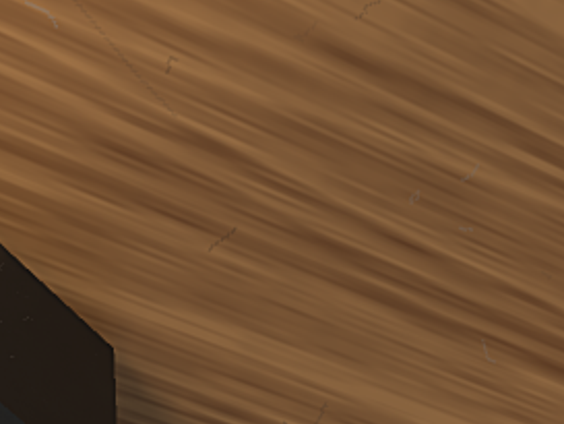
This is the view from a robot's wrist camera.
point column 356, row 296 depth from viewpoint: 271 mm.
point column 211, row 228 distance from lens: 259 mm.
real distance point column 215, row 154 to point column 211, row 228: 17 mm.
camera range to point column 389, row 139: 256 mm.
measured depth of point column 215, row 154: 252 mm.
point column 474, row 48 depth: 249 mm.
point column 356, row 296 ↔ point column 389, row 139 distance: 37 mm.
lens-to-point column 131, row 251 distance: 259 mm.
